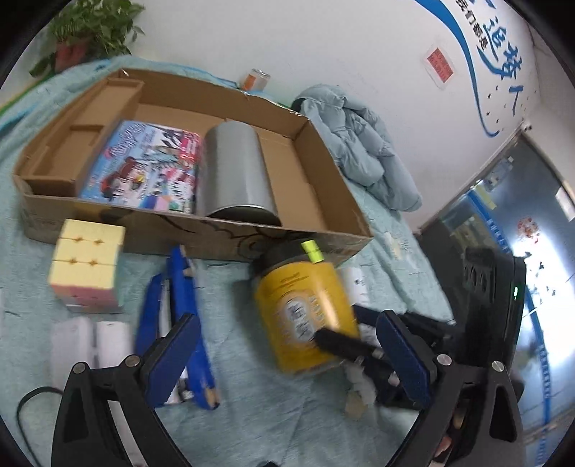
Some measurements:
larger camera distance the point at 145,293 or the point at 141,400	The point at 145,293.
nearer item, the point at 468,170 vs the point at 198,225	The point at 198,225.
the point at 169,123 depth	0.342 m.
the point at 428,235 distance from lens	2.429 m.
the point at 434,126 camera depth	1.160 m.
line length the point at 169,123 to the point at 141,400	0.463 m.
